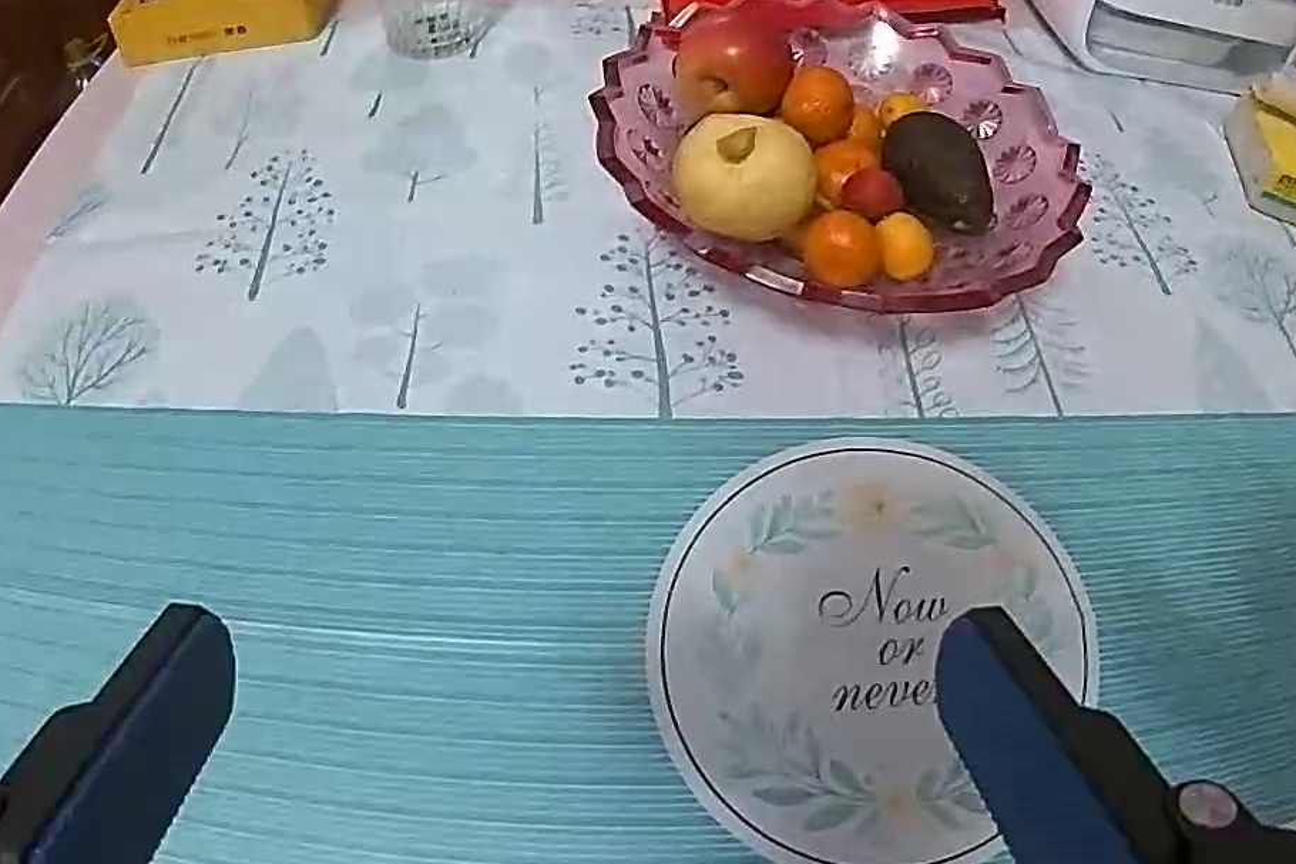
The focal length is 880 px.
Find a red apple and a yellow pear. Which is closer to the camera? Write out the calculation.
Red apple: at (731, 63), depth: about 45.9 cm
Yellow pear: at (741, 177), depth: about 40.5 cm
Comparison: 40.5 < 45.9
Closer: yellow pear
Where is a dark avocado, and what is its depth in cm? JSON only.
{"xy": [937, 172], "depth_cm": 43.7}
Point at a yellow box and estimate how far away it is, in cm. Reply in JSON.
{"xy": [228, 2], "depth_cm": 60.9}
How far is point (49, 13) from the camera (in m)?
1.442
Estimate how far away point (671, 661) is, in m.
0.344
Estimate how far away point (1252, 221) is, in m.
0.492
